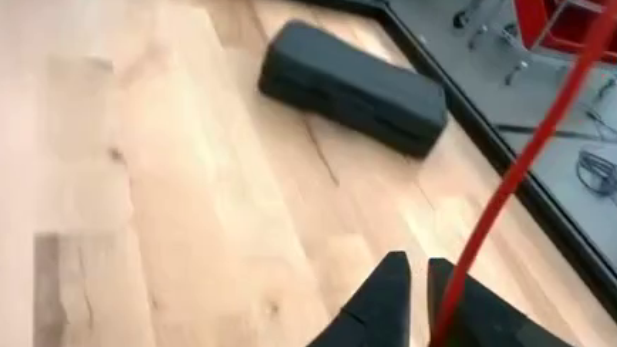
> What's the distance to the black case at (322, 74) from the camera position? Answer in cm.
36.4 cm.
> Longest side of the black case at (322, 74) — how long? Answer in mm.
153 mm.
